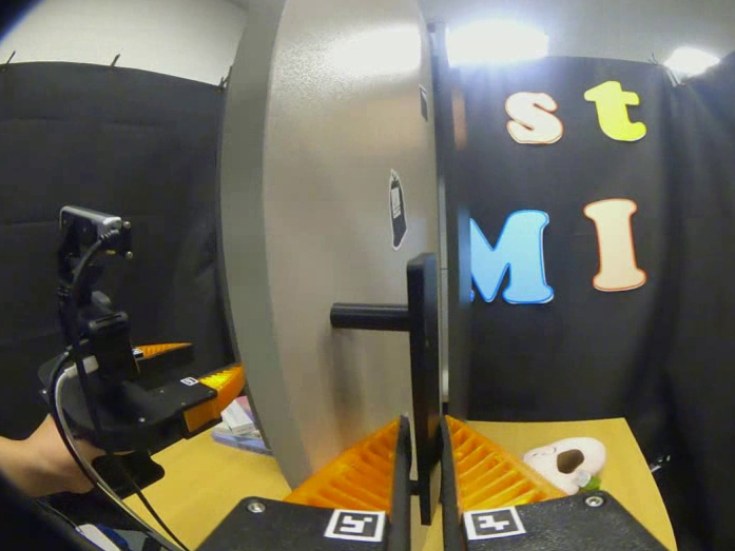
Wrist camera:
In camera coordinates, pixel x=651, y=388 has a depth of 64.8 cm.
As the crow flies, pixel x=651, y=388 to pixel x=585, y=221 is 59.7 cm.
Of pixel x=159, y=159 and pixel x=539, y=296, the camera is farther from pixel x=539, y=296.
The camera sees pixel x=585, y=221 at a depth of 78.7 cm.
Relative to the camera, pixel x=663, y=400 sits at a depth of 61.4 cm.
